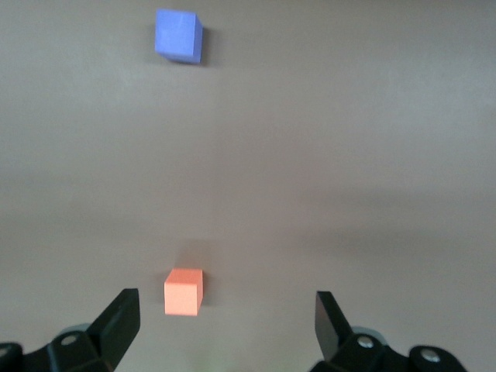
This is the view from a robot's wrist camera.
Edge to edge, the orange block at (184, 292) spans 7 cm.
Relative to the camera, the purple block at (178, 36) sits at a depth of 45 cm.
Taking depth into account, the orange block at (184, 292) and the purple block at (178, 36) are 44 cm apart.
